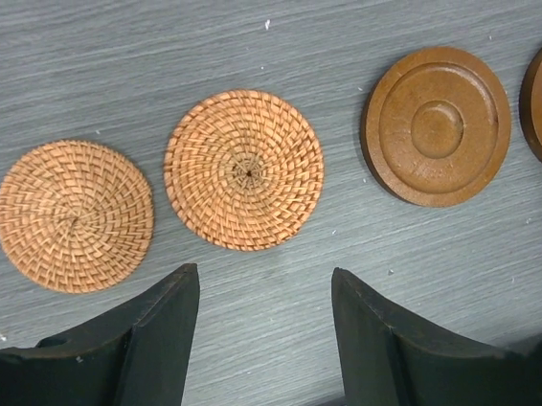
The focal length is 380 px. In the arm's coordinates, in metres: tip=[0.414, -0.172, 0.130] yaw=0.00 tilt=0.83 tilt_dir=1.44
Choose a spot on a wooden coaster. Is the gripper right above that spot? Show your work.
Wooden coaster: pixel (436, 128)
Spot straight below the gripper: (243, 245)
Gap right in the image ≈ 0.137 m
Gap up in the image ≈ 0.083 m
Image right, in the arm's axes = (cos(yaw), sin(yaw)) = (cos(0.00), sin(0.00)) = (1.000, 0.000)
Image up, in the arm's axes = (-sin(yaw), cos(yaw)) = (0.000, 1.000)
Move = gap right · image right + gap up · image up = 0.137 · (1.000, 0.000) + 0.083 · (0.000, 1.000) = (0.137, 0.083) m
Target = tip + move = (0.414, -0.172) + (0.137, 0.083) = (0.551, -0.089) m
Distance to move = √(0.137² + 0.083²) = 0.160 m
Lined up (within 0.02 m)? 0.160 ≥ 0.02, so no
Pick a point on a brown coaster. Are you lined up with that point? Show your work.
Brown coaster: pixel (74, 214)
Spot straight below the gripper: (243, 245)
Gap right in the image ≈ -0.108 m
Gap up in the image ≈ 0.021 m
Image right, in the arm's axes = (cos(yaw), sin(yaw)) = (cos(0.00), sin(0.00)) = (1.000, 0.000)
Image up, in the arm's axes = (-sin(yaw), cos(yaw)) = (0.000, 1.000)
Move = gap right · image right + gap up · image up = -0.108 · (1.000, 0.000) + 0.021 · (0.000, 1.000) = (-0.108, 0.021) m
Target = tip + move = (0.414, -0.172) + (-0.108, 0.021) = (0.306, -0.151) m
Distance to move = √((-0.108)² + 0.021²) = 0.110 m
Lined up (within 0.02 m)? 0.110 ≥ 0.02, so no
